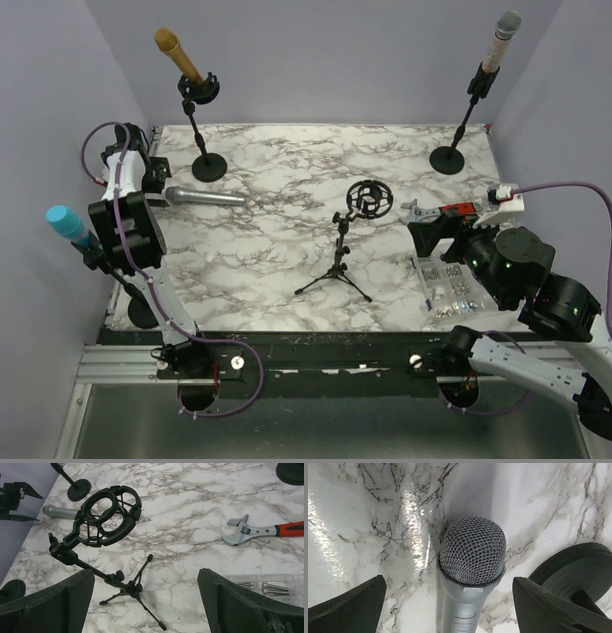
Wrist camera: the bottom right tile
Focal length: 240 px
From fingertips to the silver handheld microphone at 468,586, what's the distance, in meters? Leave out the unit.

0.012

